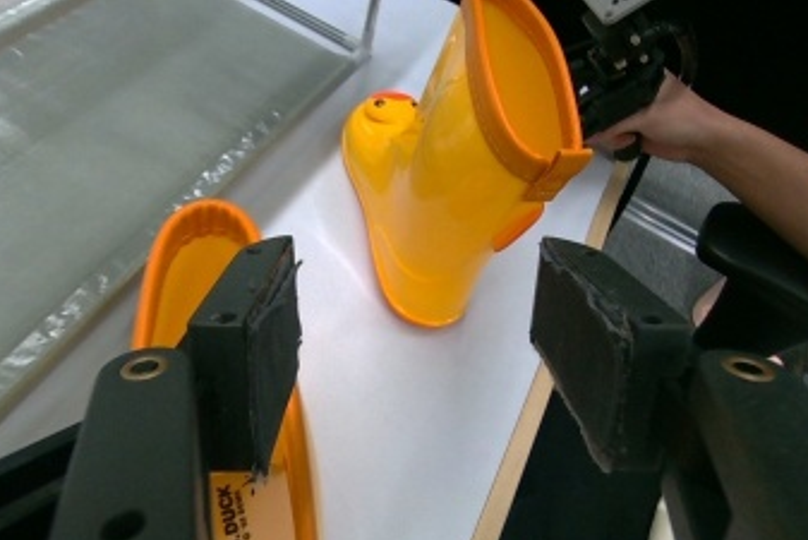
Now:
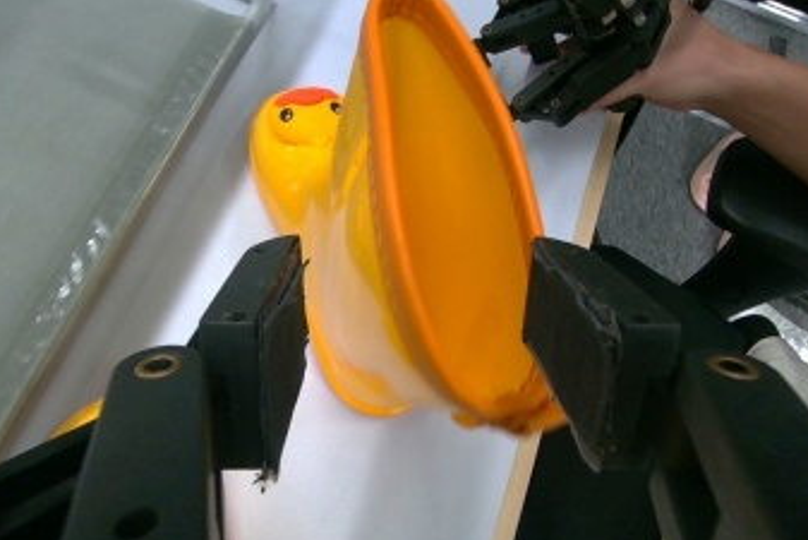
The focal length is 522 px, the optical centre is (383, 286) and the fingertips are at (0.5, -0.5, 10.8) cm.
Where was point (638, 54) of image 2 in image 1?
[642, 92]
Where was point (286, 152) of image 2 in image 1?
[375, 128]
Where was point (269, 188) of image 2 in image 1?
[357, 152]
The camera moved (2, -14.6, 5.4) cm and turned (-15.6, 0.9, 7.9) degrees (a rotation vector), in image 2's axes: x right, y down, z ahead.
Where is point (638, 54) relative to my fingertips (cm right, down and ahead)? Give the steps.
In image 1: (642, 92)
Lens distortion: small
With the camera's turn undone = (642, 92) rotated by (15.6, -0.9, -7.9) degrees = (630, -132)
Disparity in y = -132 - 54 = -186 px
Pixels from centre = -132 - 286 = -418 px
Depth = (focal length × move down - pixels from centre × move ahead) / disparity = (522 × (-14.6) - (-418) × 5.4) / (-186) = (-7621.2 - (-2257.2)) / (-186) = -5364 / (-186) = 28.8 cm
Right of the camera ≈ 14.2 cm
Down from the camera ≈ -12.9 cm
Offset = (right, down, depth) - fingertips = (14.2, -12.9, 28.8) - (0.5, -0.5, 10.8) = (13.7, -12.4, 18.0) cm
If I closed now, would that point be between the fingertips? no
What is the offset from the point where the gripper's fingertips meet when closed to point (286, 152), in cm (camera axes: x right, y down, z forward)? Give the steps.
In image 1: (375, 128)
Lens distortion: small
With the camera's turn undone = (375, 128) rotated by (15.6, -0.9, -7.9) degrees = (330, -42)
Disparity in y = -42 - 152 = -194 px
Pixels from centre = -42 - 286 = -328 px
Depth = (focal length × move down - pixels from centre × move ahead) / disparity = (522 × (-14.6) - (-328) × 5.4) / (-194) = (-7621.2 - (-1771.2)) / (-194) = -5850 / (-194) = 30.2 cm
Right of the camera = (x - centre x) × depth / focal length = (286 - 383) × 30.2 / 522 = -5.6 cm
Down from the camera = (y - centre y) × depth / focal length = (152 - 286) × 30.2 / 522 = -7.8 cm
Offset = (right, down, depth) - fingertips = (-5.6, -7.8, 30.2) - (0.5, -0.5, 10.8) = (-6.1, -7.3, 19.4) cm
If I closed now, would that point be between the fingertips? no
